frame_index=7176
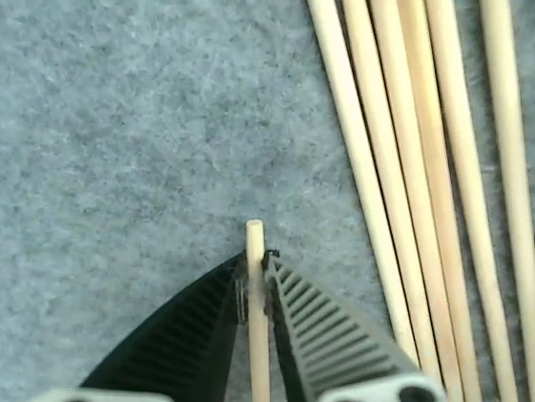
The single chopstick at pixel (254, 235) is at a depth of 125 mm.
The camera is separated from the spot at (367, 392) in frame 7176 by 76 mm.
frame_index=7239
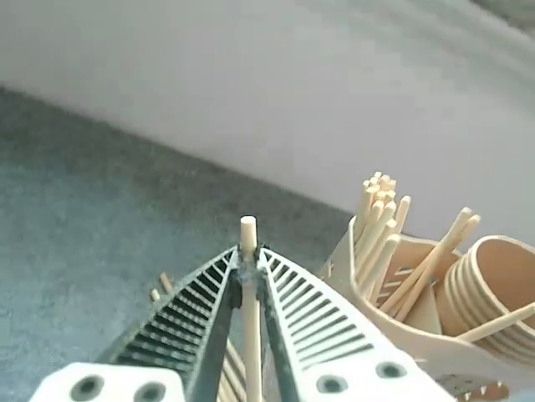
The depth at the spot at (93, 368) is 75 mm.
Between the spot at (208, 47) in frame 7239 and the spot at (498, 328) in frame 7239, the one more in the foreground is the spot at (498, 328) in frame 7239.
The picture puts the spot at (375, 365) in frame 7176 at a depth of 84 mm.
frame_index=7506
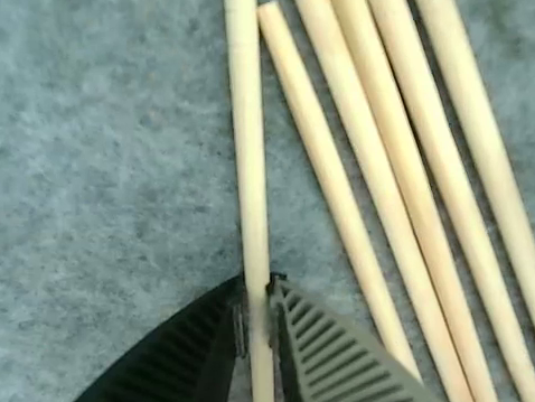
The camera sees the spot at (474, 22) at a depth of 92 mm.
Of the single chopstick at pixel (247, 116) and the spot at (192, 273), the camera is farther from the spot at (192, 273).
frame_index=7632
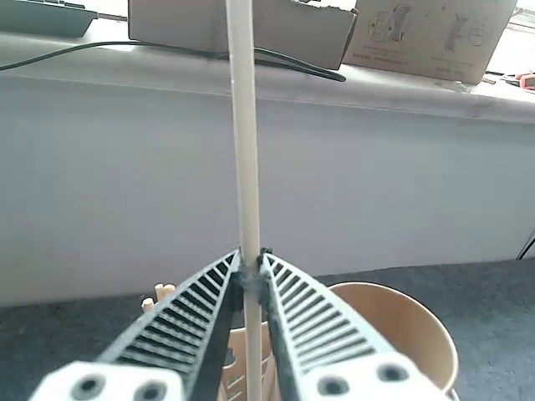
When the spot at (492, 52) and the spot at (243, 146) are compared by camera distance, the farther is the spot at (492, 52).
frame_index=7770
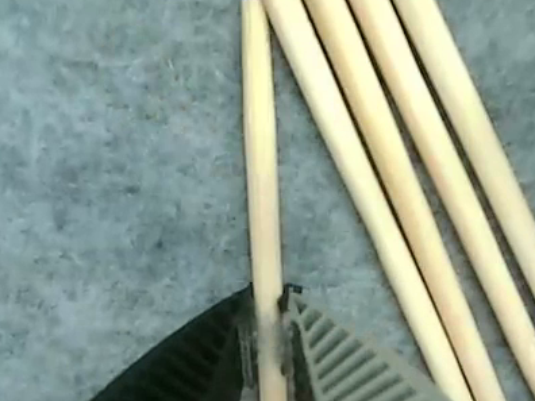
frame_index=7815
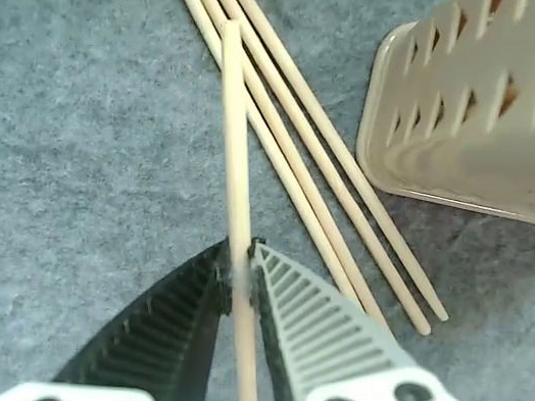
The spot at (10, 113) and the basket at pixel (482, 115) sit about 167 mm from each other.
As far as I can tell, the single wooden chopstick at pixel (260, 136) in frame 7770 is 107 mm from the camera.
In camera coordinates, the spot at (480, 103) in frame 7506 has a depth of 96 mm.
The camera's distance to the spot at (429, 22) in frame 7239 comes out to 351 mm.
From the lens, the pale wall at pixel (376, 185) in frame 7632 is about 459 mm away.
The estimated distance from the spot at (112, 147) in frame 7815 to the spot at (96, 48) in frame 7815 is 40 mm.
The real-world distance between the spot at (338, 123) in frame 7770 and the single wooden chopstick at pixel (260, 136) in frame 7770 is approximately 14 mm.
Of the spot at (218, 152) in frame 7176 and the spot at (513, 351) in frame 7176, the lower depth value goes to the spot at (218, 152) in frame 7176.
